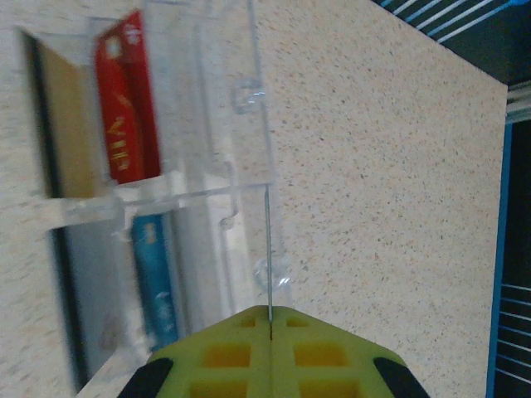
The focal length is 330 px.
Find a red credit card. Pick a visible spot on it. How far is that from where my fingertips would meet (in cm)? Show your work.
Where the fingertips would meet: at (271, 322), depth ≈ 9.3 cm
Red credit card: at (122, 68), depth ≈ 16.9 cm
Forward = object depth − fingertip depth = 16.9 − 9.3 = 7.6 cm
Right of the fingertips ≈ -7.7 cm
Down from the fingertips ≈ -10.5 cm
Straight-line distance = √(forward² + right² + down²) = √(7.6² + (-7.7)² + (-10.5)²) = 15.1 cm
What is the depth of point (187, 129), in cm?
24.3
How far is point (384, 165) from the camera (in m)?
0.33
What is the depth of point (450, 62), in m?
0.39
